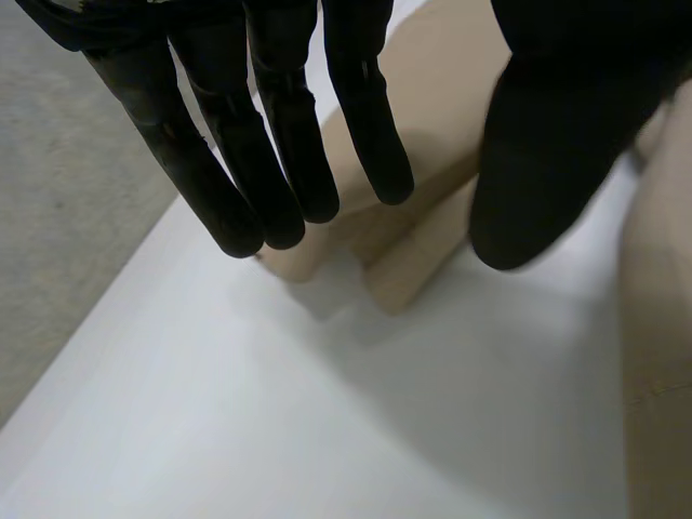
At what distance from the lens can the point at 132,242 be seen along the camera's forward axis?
1.841 ft

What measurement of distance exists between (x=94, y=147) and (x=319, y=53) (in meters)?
0.295

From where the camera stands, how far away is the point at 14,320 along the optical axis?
494 mm

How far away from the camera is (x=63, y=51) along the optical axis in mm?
470

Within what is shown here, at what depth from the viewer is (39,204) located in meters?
0.484

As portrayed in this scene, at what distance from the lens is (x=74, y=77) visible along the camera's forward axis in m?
0.480

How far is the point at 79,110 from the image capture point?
489mm

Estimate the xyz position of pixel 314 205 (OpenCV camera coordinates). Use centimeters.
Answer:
(-1.1, -1.9, 14.4)

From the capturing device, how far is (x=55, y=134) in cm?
48.0

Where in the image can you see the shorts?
(416, 254)

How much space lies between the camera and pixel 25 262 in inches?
19.23

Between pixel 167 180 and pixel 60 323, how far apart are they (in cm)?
22.5

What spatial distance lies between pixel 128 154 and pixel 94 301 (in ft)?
0.633

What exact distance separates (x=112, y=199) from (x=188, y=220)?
127 mm

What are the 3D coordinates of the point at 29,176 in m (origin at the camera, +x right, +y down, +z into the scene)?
(-0.357, -0.097, 0.473)
